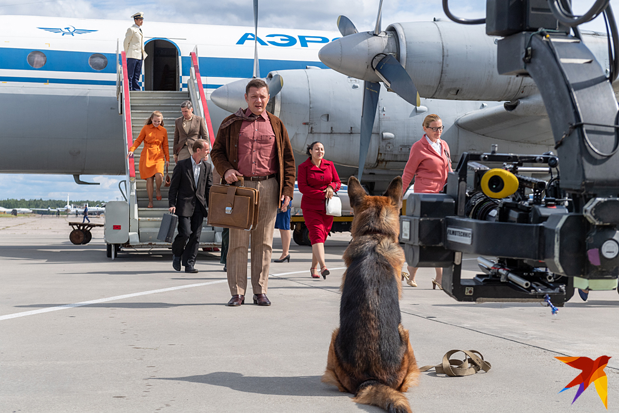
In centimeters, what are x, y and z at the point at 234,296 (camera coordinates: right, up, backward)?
(-70, -84, -534)

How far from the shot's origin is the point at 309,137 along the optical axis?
11.2 meters

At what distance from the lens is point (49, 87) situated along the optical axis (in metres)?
11.5

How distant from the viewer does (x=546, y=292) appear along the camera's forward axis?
2676 millimetres

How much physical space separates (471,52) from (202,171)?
3936 mm

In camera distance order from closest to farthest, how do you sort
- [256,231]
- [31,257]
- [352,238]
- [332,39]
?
[352,238], [256,231], [31,257], [332,39]

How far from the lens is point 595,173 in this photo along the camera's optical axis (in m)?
2.13

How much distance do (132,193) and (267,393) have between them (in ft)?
24.2

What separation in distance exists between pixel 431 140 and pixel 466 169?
143 inches

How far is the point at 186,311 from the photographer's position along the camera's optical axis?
16.6 feet

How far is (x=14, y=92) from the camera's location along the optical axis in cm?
1139

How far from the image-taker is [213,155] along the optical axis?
5.38m

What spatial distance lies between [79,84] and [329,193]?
7232mm

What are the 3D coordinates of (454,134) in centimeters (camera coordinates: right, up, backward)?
(304, 152, -1198)

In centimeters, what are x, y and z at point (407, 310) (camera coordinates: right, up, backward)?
(89, -94, -514)

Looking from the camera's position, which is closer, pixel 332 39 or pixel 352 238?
pixel 352 238

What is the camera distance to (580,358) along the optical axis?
2604mm

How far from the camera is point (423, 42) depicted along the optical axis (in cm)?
726

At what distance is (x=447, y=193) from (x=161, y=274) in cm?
583

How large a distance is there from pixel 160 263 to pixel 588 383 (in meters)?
7.82

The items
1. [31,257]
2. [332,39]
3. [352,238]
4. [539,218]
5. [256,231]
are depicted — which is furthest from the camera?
[332,39]

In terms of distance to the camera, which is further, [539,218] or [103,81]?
[103,81]

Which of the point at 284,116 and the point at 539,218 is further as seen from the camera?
the point at 284,116
